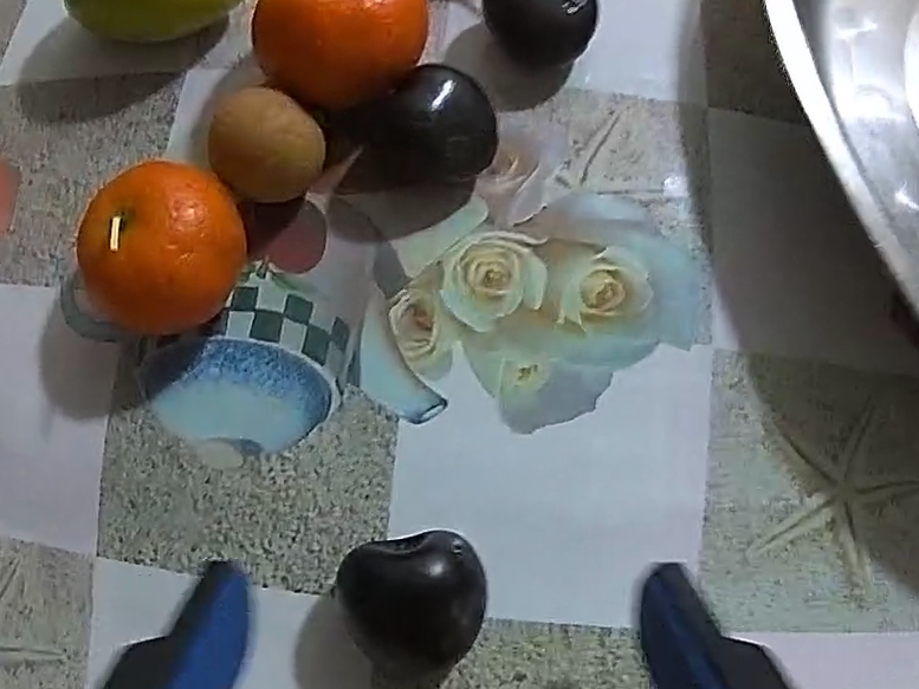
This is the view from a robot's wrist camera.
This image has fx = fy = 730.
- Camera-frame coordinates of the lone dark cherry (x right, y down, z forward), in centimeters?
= -0.5, 3.7, 12.3
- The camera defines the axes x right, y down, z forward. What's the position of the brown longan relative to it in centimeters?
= -3.5, -4.9, 13.8
